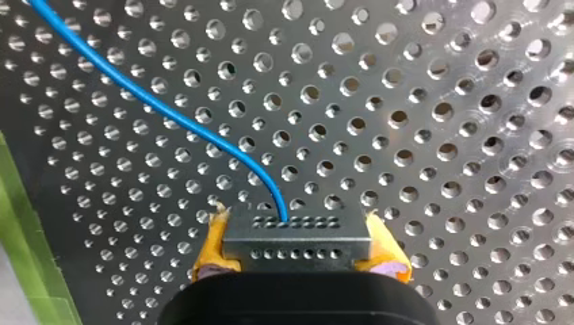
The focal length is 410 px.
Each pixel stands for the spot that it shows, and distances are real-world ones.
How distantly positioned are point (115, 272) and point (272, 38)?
192 millimetres

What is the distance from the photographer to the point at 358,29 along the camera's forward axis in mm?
187

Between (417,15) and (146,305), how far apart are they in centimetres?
24.8

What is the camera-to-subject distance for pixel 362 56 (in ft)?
0.627

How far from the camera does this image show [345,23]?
188mm

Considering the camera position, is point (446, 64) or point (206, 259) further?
point (446, 64)

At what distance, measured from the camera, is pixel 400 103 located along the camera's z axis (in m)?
0.195

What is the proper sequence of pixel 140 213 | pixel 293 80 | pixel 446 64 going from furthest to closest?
pixel 140 213 → pixel 293 80 → pixel 446 64

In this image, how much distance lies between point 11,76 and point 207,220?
0.143 m

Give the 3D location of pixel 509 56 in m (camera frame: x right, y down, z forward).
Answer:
(0.096, -0.051, 0.177)

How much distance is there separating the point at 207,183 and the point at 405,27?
0.437ft

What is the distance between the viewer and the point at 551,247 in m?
0.205

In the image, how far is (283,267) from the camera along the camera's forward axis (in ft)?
0.379

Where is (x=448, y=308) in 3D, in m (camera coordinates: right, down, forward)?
(0.091, 0.076, 0.232)

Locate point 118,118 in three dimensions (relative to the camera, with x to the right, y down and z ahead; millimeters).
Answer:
(-98, -32, 234)

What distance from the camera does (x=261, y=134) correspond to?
0.217 m

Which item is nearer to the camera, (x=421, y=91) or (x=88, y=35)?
(x=421, y=91)

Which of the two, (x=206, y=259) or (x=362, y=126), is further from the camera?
(x=362, y=126)

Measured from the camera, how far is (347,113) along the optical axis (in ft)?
0.664

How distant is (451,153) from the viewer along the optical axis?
0.662 ft

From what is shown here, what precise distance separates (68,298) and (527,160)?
1.023ft

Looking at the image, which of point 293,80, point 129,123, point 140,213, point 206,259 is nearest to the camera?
point 206,259
